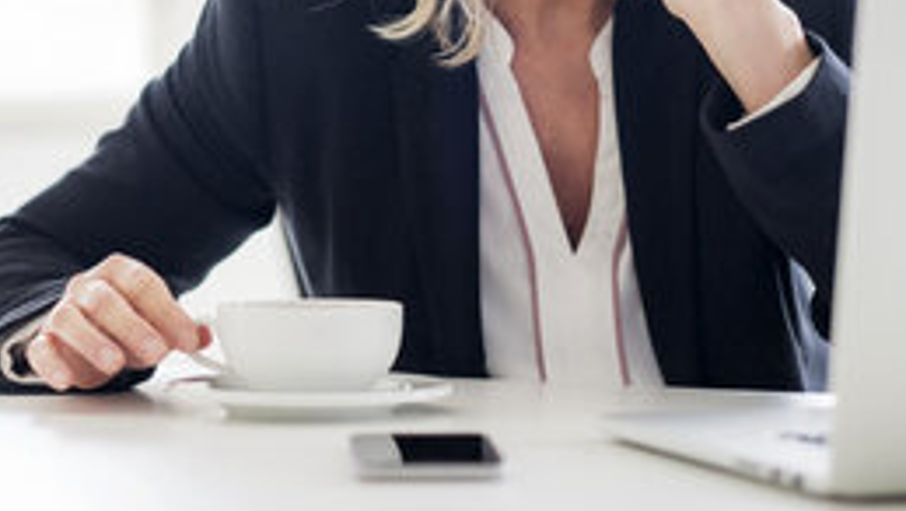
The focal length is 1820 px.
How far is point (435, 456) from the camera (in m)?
0.853
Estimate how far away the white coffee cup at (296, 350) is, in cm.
108.4
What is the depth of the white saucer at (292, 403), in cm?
105.2
